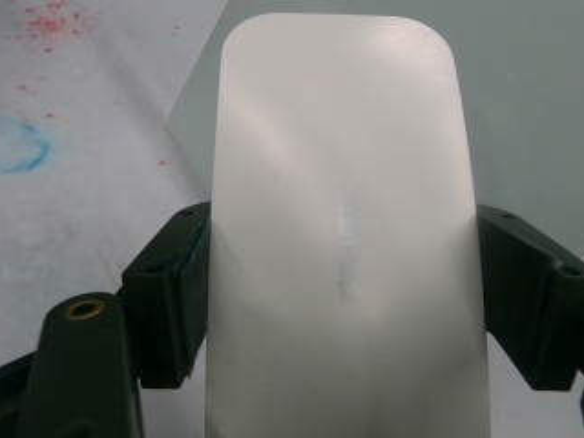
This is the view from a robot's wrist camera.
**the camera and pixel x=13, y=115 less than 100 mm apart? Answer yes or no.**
No.

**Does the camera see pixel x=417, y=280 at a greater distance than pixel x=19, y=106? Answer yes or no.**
No.

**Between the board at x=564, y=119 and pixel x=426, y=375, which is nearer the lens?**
Pixel x=426, y=375.

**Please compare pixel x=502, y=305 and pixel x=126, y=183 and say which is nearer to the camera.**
Pixel x=502, y=305.

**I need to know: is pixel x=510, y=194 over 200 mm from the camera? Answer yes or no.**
No.

